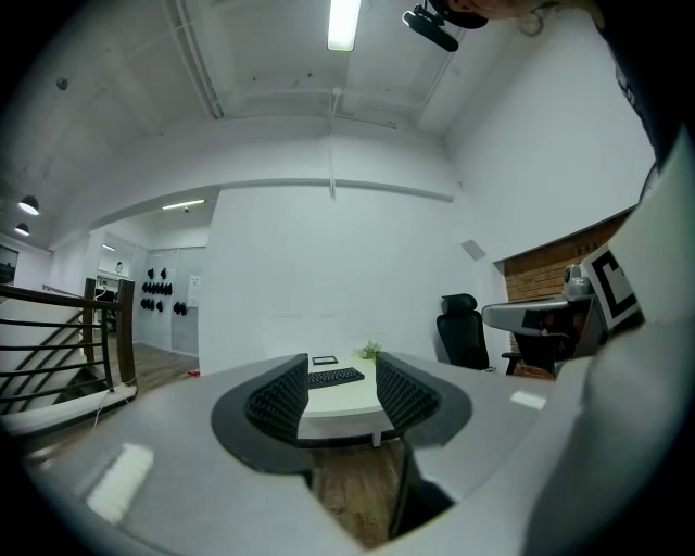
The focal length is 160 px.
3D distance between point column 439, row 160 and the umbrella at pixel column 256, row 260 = Not found
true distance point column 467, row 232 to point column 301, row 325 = 1.79m
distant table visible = Yes
